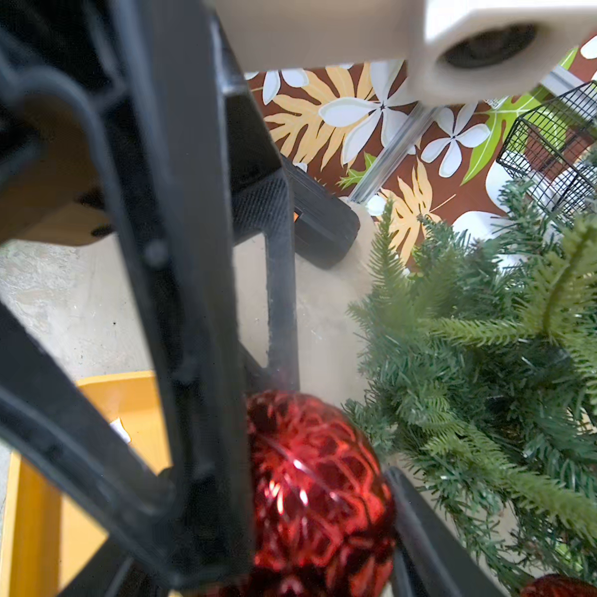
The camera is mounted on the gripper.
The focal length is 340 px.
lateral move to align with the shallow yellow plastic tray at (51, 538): Left: 0.167 m.
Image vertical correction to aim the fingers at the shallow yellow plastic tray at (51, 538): Down.
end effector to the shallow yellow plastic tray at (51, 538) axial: 0.082 m.
